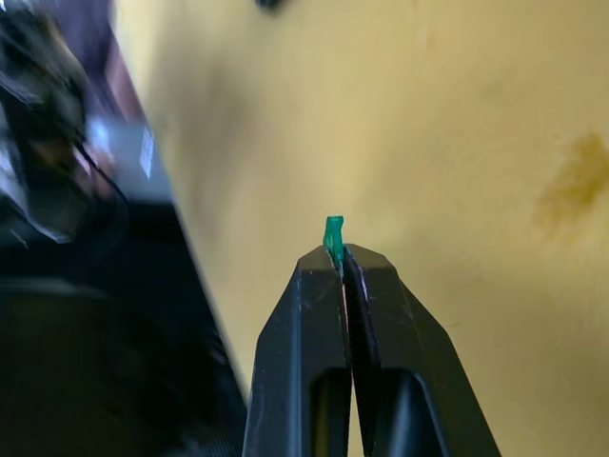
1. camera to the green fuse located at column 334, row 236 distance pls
98 mm.
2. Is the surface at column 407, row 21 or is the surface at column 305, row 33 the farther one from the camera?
The surface at column 305, row 33.
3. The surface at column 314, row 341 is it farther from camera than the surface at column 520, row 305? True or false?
False.
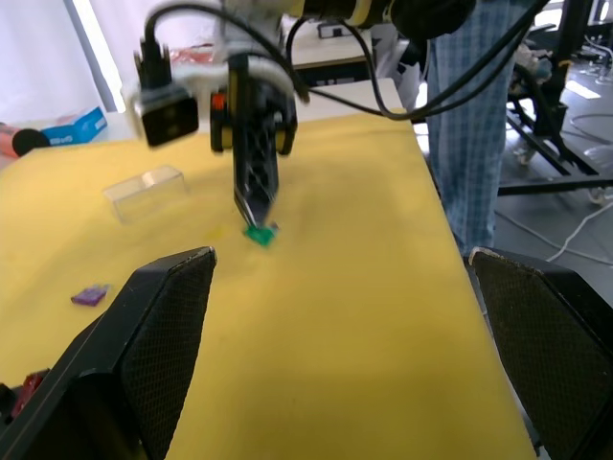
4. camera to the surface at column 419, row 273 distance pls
216 mm.
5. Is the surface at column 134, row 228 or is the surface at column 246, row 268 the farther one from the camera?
The surface at column 134, row 228.
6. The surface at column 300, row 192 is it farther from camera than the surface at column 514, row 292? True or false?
True.
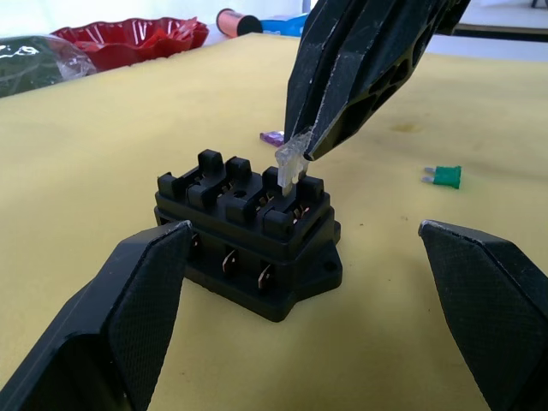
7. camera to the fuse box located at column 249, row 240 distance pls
116 mm.
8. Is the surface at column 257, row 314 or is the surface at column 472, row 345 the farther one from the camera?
The surface at column 257, row 314.
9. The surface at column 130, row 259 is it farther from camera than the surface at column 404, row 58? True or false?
False.
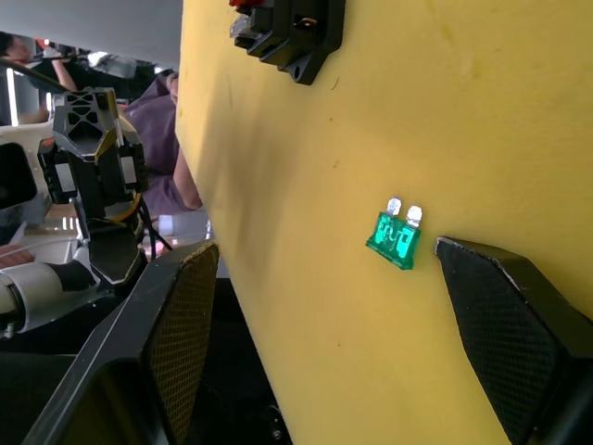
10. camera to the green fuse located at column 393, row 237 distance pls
115 mm.
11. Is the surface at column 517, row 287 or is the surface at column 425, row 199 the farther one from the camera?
The surface at column 425, row 199.
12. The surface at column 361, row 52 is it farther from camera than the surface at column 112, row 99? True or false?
False.
